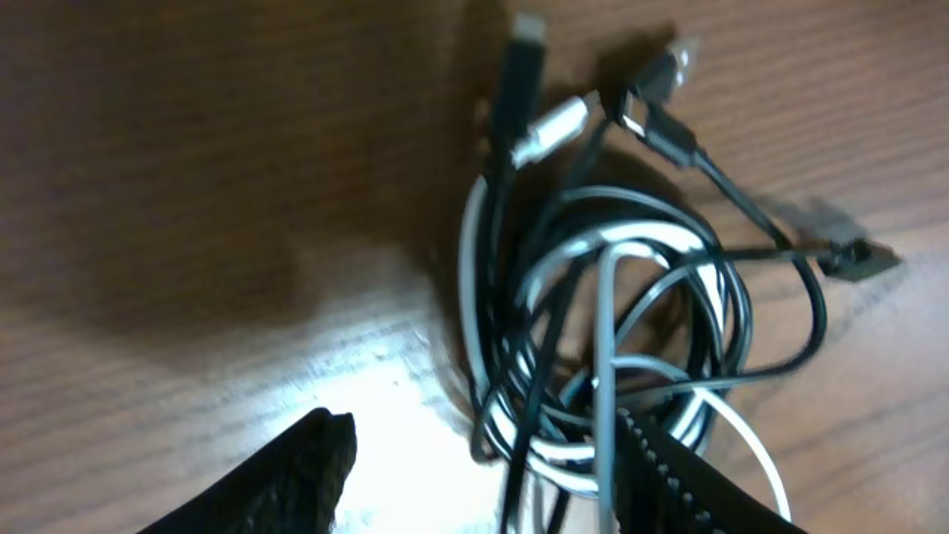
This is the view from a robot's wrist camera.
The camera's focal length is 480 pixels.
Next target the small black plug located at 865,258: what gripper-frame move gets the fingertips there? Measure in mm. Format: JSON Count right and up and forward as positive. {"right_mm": 131, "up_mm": 4, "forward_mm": 75}
